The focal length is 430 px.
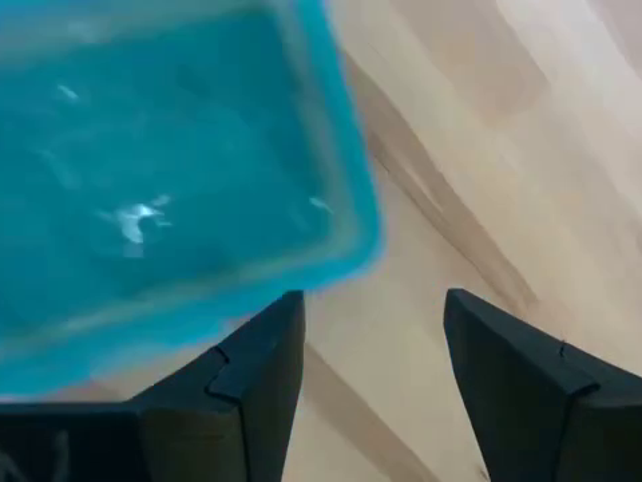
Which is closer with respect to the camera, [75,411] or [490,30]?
[75,411]

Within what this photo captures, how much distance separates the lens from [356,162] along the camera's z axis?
19.8 cm

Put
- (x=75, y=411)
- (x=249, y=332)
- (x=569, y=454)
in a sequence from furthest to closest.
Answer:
(x=249, y=332)
(x=569, y=454)
(x=75, y=411)

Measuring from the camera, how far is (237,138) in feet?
0.634

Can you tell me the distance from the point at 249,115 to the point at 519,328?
5.89 inches

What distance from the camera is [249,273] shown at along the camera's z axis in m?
0.197

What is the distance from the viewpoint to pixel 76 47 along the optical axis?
0.591 ft

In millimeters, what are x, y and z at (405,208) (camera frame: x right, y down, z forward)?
(41, -16, 208)

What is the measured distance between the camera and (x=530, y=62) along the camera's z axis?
0.213m

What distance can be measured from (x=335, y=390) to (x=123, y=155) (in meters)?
0.141

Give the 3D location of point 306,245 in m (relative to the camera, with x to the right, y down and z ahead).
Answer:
(-0.006, 0.002, 0.200)

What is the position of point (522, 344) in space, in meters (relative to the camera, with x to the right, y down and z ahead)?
(0.035, 0.018, 0.075)

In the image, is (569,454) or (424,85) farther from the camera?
(424,85)

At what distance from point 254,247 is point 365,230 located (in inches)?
2.03

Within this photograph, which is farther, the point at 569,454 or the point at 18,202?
the point at 18,202

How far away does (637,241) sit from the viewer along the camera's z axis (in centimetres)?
22.8

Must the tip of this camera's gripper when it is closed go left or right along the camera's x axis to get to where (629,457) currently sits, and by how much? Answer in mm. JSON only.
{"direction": "right", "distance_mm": 20}

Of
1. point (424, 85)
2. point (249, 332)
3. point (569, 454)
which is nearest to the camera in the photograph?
point (569, 454)

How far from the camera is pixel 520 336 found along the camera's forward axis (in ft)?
0.255

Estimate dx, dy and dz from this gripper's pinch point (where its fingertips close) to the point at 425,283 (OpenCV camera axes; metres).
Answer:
(0.035, 0.002, 0.104)

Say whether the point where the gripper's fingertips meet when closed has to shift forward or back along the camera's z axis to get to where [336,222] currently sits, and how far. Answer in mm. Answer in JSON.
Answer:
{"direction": "forward", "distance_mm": 92}

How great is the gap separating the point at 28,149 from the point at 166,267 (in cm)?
7.1

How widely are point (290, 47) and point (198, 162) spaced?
0.064 m

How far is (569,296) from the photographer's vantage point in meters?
0.224

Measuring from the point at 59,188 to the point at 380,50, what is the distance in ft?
0.499

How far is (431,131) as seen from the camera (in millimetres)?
208

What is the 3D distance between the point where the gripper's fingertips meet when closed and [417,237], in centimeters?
10.8
